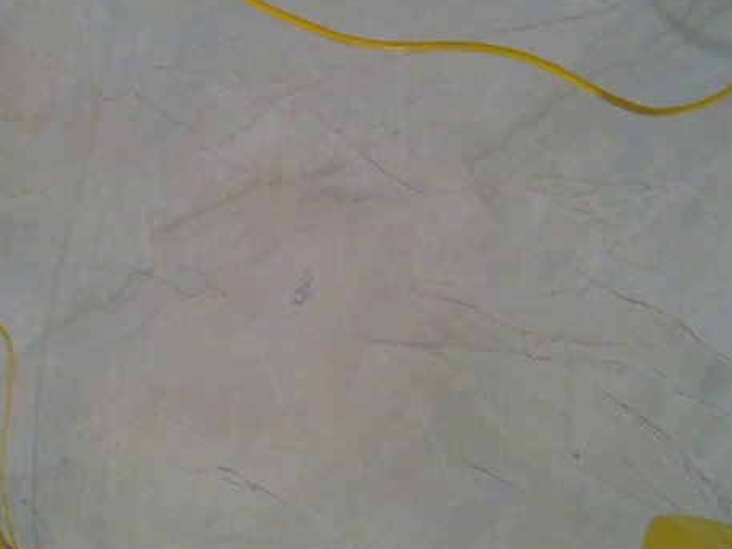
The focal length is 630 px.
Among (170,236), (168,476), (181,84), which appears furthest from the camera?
(181,84)

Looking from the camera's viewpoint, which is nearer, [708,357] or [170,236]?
[708,357]

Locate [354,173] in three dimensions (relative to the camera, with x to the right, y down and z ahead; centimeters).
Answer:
(-0.4, -3.5, 22.3)

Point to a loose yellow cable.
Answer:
(449,47)

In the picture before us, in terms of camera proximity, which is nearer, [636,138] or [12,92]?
[636,138]

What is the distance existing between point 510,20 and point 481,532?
0.153 metres

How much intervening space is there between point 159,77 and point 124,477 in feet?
0.616

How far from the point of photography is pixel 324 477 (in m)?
0.200

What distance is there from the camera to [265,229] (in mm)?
241

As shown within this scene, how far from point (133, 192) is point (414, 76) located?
14.9 cm

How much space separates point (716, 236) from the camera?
158mm

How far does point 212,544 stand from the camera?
219 mm

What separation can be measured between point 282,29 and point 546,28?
11.2 cm

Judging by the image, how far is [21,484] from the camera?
29.3 cm

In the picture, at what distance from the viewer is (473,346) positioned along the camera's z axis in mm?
184

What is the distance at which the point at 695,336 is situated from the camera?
0.508 feet

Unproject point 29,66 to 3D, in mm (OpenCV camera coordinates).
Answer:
(-211, -131, 386)

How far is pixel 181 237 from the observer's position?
26.6 centimetres
